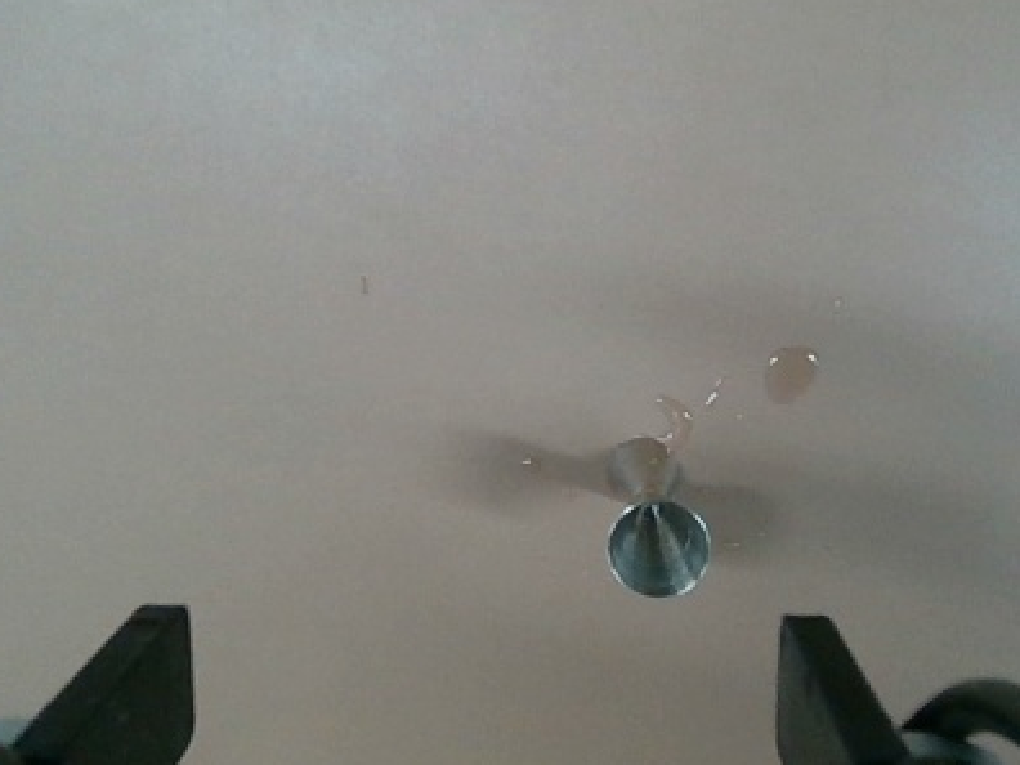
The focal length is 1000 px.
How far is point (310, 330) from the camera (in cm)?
57.4
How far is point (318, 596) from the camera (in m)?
0.592
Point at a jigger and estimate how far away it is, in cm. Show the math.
Pixel: (658, 537)
Opposite edges: (619, 517), (701, 517)
Apparent size = 701 - 619 = 82 px
Real size: about 4.0 cm
Distance from the camera = focal length * real size / apparent size = 1000 * 4.0 / 82 = 48.8 cm
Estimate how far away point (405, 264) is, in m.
0.568
